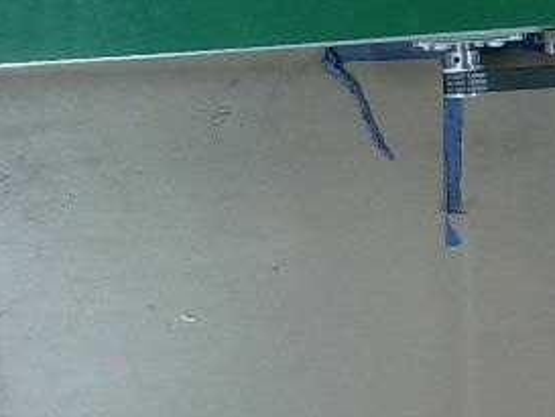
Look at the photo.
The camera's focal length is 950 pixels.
**How much distance separates the camera from the surface at (x=285, y=373) in millimetres? Leave out the unit.**
499

**Find the distance between the surface at (x=547, y=322) and the camera. In millimetres, please. Leave out the unit.**
481

**Compute the depth of the surface at (x=312, y=141) in camera coordinates. In millimetres, please. Leave out the unit.**
480

**What's the z-distance of the surface at (x=120, y=80) from the camera in millimetres? Leave out the unit.**
486

**How far is the surface at (x=312, y=141) located from the surface at (x=285, y=373) in millimetres? Leave out the unit.**
122

